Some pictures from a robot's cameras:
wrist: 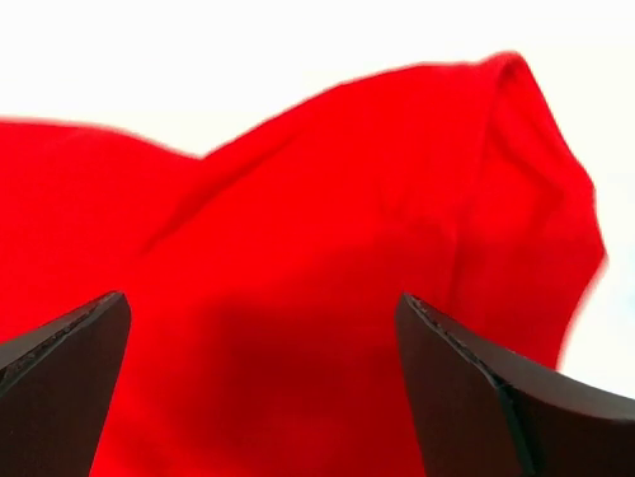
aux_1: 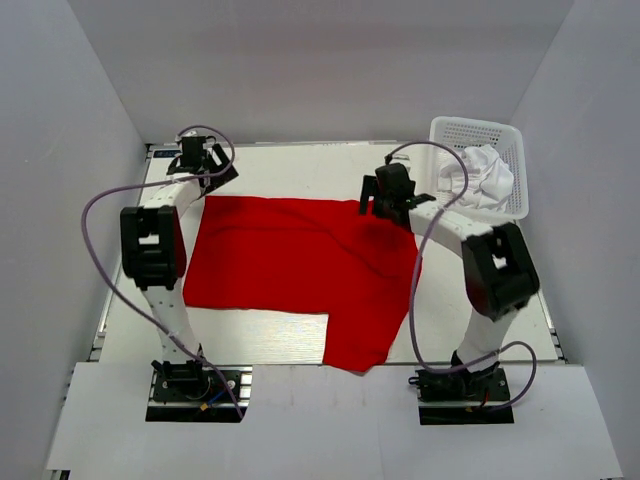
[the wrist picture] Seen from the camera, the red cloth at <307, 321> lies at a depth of 204 millimeters.
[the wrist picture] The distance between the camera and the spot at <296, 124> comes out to 208 millimeters.
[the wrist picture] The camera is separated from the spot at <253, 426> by 209 millimeters.
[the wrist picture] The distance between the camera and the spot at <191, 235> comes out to 211 millimeters.
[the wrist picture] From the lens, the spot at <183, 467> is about 210 millimeters away.
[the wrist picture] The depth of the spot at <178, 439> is 210 millimeters.
